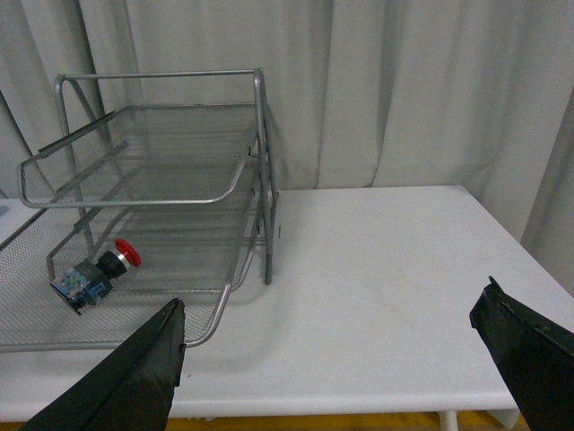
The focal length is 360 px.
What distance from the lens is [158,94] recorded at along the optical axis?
24.38 inches

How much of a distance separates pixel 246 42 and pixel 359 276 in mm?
408

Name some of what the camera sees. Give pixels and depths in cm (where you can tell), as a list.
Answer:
- rack (153, 198)
- button (97, 270): 34.4 cm

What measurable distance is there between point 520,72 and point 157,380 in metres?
0.71

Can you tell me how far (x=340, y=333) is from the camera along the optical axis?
1.384 feet

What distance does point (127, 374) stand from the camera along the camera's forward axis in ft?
0.23

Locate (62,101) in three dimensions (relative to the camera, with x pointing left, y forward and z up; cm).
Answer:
(33.5, 52.7, 17.7)

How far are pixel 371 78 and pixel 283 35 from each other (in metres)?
0.16

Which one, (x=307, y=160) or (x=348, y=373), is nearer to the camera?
(x=348, y=373)

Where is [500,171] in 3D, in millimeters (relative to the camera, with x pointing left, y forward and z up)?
(-408, 677, 92)

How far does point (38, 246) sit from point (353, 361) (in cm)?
39.1

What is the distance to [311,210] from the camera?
664 millimetres

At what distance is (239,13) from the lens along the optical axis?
21.63 inches

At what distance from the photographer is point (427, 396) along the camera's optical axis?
0.35m

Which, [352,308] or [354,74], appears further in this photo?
[354,74]

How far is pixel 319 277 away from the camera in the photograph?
19.98 inches

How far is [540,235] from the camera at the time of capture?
69.5 centimetres
